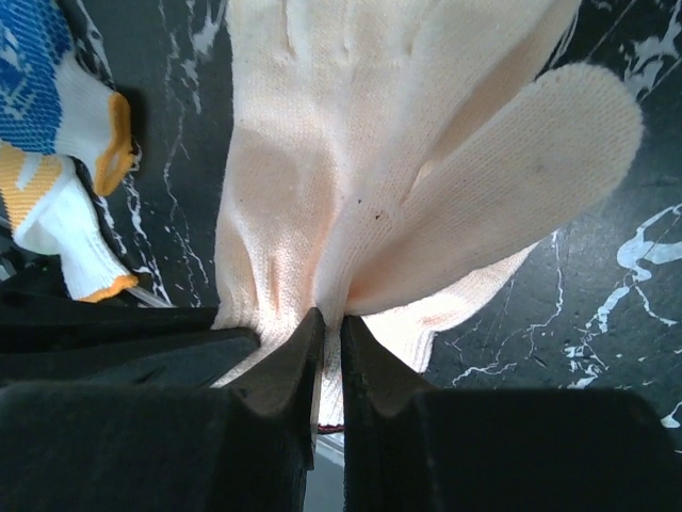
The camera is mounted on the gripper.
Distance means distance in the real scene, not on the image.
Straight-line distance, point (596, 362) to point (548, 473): 197 millimetres.
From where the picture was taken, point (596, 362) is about 193 millimetres away.
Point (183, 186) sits 260 millimetres from the camera.
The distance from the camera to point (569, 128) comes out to 113 millimetres.
